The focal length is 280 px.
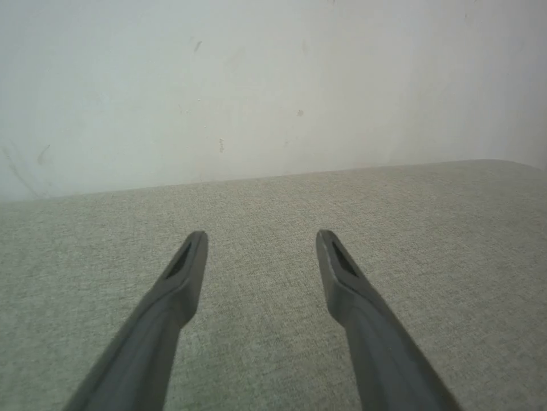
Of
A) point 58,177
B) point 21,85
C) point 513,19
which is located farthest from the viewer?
point 513,19

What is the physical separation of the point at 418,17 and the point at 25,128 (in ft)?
1.745

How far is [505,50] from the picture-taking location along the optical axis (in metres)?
0.458

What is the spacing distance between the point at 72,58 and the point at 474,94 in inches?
24.30

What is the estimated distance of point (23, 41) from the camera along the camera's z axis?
0.267m

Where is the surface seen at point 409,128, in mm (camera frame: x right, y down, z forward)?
(242, -137, 490)

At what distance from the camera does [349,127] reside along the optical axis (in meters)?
0.451

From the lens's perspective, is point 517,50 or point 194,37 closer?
point 194,37

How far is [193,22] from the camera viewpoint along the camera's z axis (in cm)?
30.6

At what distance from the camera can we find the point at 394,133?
486mm

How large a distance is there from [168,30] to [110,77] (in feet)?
0.280

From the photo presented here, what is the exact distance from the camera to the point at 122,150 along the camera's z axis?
14.11 inches

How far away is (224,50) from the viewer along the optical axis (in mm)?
333

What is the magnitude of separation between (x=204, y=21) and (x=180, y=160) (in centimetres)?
17.6

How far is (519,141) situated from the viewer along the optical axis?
1.961 feet

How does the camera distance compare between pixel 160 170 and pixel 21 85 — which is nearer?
pixel 21 85

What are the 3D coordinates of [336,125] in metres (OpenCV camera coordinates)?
(0.100, -0.128, 0.442)

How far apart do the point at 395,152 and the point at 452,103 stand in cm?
12.8

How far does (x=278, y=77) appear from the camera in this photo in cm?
37.0

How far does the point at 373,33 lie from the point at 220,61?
0.714 feet

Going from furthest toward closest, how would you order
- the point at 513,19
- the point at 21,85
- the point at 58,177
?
the point at 513,19 → the point at 58,177 → the point at 21,85

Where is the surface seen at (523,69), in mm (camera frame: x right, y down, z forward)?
(465, -252, 491)

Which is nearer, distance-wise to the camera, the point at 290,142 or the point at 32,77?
the point at 32,77
